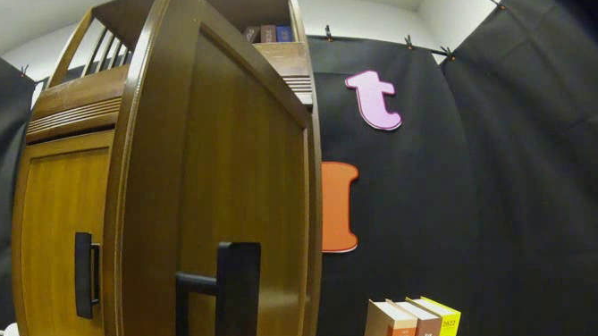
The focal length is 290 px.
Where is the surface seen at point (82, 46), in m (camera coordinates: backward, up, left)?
(-1.199, 0.917, 1.170)

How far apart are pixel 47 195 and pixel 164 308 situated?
0.430 m

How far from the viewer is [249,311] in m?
0.107

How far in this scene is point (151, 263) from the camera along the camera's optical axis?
0.112m

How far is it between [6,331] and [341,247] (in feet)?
3.292

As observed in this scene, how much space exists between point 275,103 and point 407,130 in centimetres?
76.0

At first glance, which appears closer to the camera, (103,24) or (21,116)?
(103,24)

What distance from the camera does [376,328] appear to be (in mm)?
432

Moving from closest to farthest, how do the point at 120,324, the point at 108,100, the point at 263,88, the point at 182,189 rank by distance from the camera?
the point at 120,324 → the point at 182,189 → the point at 263,88 → the point at 108,100

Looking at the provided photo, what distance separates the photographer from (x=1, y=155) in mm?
691

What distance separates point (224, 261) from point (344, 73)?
1037mm

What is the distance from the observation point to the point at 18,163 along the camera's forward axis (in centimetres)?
77.8

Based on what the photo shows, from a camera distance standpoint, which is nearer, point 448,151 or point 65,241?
point 65,241

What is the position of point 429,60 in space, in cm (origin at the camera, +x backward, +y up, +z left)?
(-105.5, 53.7, -58.0)

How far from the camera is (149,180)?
12.3cm

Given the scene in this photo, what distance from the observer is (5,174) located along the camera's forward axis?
0.703 metres

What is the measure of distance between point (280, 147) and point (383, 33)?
123.2 cm

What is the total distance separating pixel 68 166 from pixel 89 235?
6.58 inches

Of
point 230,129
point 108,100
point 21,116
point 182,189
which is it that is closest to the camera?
point 182,189

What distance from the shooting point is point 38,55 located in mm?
1249

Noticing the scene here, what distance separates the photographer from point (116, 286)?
93 mm

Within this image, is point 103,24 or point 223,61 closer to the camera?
point 223,61

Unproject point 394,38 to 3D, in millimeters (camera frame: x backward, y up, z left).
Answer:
(-1174, 700, -484)
